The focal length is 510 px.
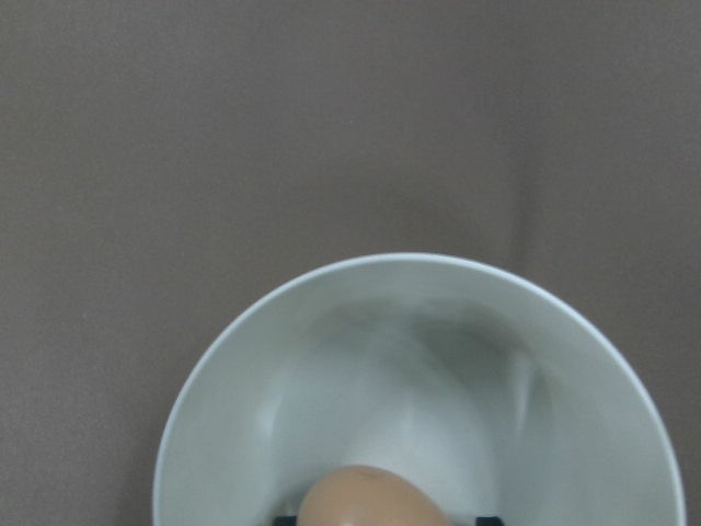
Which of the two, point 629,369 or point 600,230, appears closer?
point 629,369

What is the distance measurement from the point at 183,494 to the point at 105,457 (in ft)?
0.202

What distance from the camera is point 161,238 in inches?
6.76

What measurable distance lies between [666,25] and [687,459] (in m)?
0.133

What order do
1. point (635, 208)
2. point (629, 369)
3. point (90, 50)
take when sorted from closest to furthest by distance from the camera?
1. point (629, 369)
2. point (635, 208)
3. point (90, 50)

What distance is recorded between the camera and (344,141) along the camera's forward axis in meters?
0.166

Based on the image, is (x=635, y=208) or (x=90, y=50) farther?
(x=90, y=50)

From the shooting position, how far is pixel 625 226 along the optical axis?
15.6cm

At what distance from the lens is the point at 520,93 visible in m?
0.161

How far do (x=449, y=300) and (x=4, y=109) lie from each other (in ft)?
0.554

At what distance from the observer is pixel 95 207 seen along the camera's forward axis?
175 mm

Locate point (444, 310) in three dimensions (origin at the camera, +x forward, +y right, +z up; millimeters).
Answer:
(147, 27, -13)

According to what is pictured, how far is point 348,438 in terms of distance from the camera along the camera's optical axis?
6.22 inches

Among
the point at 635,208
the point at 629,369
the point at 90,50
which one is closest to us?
the point at 629,369

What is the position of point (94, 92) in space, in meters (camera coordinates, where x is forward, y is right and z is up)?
(0.177, -0.089, 0.060)

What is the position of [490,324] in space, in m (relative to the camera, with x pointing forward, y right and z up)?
(0.145, 0.039, -0.017)

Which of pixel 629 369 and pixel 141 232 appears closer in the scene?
pixel 629 369

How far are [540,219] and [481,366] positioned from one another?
1.93 inches

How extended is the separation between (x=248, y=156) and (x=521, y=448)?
0.412 feet

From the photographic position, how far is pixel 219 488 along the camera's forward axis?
0.140m

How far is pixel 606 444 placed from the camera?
127 mm

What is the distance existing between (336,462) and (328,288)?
6.5cm

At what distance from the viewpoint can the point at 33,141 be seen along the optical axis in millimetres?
179
